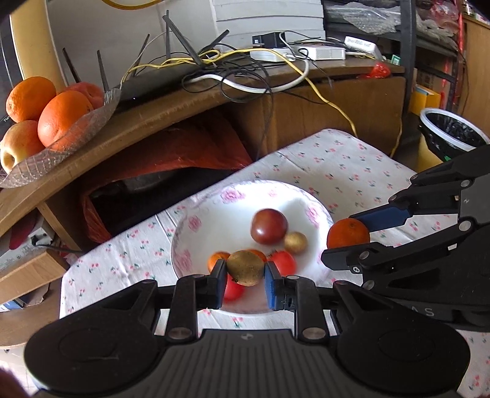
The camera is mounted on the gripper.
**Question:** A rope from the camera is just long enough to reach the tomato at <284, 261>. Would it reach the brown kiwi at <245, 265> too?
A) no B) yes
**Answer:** B

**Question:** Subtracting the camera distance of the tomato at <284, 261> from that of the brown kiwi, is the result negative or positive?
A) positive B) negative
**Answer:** B

